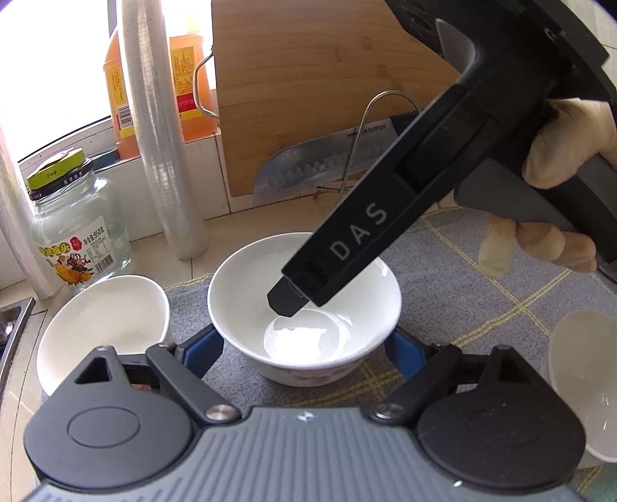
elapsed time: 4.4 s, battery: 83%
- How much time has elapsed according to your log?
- The elapsed time is 4.4 s.
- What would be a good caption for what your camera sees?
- Robot gripper at a white bowl on a kitchen counter
- How much distance lies between the white bowl at [239, 294] and the cleaver at [309, 170], point to point? Tell me briefly.
- Somewhere around 161mm.
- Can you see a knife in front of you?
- Yes, near the back wall.
- How far into the scene is the wooden cutting board at [309, 97], counting from the camera? Answer in a sentence.
- I'd say 268mm.
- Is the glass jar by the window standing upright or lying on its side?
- The glass jar is standing upright.
- Tell me how far into the scene the spot at pixel [383, 373] sits, measured from the camera. Answer in a sentence.
- It's about 171mm away.
